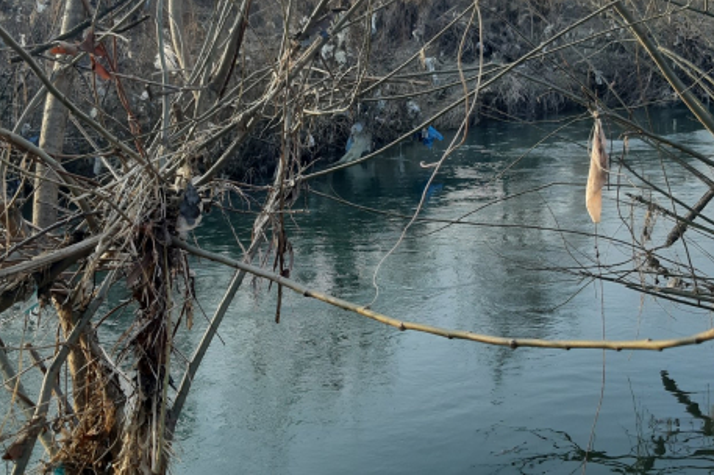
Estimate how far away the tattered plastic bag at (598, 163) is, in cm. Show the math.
Edge pixels: (601, 120), (590, 220)
True size ~ 19.5 cm
Apparent size = sqrt((601 - 590)**2 + (220 - 120)**2) = 101 px
Focal length ~ 920 px
Depth = focal length * true size / apparent size = 920 * 19.5 / 101 = 177.6 cm
